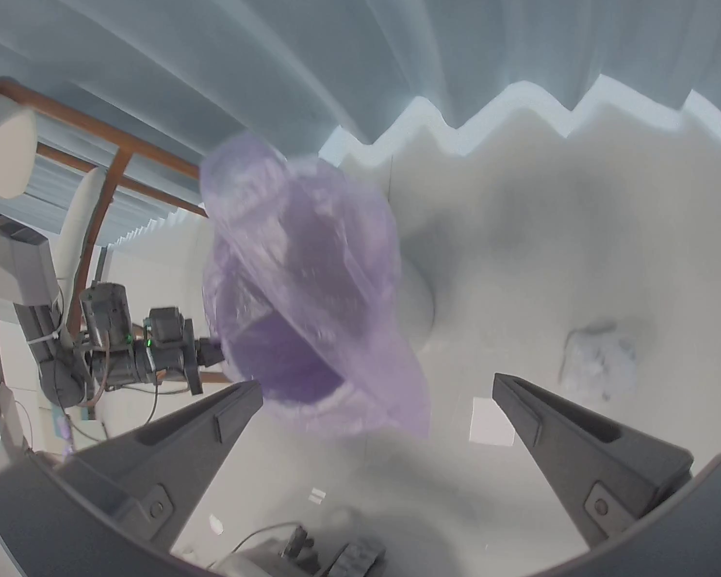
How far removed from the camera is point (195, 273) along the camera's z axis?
2.782 ft

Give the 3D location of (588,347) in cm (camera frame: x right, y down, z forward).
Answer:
(30.2, 8.7, 25.9)

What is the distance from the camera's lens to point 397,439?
1.302ft

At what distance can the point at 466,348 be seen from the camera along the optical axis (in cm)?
37.2

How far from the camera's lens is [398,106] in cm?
42.6

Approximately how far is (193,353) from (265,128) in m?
0.428

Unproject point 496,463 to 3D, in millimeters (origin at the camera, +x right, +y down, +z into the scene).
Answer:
(201, 273, 313)

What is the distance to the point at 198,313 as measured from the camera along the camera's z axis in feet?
2.583

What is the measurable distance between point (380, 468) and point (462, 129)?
2.154 feet

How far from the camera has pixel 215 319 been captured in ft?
1.059

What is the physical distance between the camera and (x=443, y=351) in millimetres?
389

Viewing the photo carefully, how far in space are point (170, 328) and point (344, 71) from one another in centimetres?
47.0

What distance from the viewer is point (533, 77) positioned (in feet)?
0.964

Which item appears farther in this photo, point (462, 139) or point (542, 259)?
point (462, 139)

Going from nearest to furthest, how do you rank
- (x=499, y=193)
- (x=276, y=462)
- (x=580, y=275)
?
(x=580, y=275), (x=499, y=193), (x=276, y=462)

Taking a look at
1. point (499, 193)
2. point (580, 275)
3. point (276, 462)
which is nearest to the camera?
point (580, 275)

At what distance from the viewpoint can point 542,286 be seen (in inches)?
12.75

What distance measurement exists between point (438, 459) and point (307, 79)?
63.8 cm

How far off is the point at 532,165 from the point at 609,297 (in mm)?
251

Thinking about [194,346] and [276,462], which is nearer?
[194,346]

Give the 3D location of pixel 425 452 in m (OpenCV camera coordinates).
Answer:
(0.102, 0.271, 0.370)

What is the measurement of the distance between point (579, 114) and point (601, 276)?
0.309 metres
